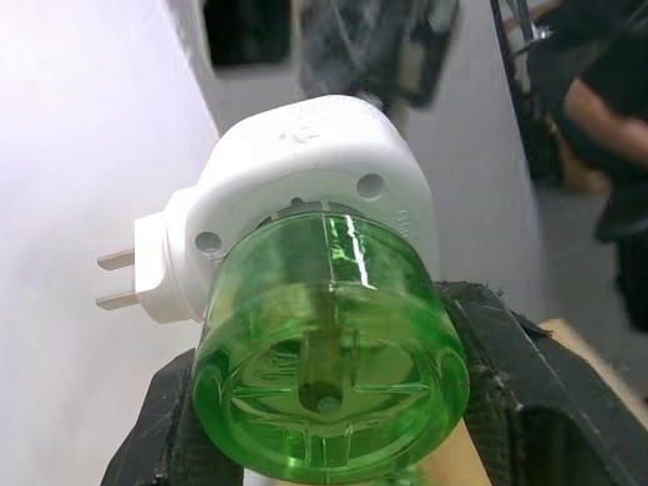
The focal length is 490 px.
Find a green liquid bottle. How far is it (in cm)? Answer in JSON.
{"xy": [330, 373], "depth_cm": 7.2}
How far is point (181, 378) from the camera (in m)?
0.082
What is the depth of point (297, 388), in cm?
7.3
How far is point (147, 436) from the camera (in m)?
0.070
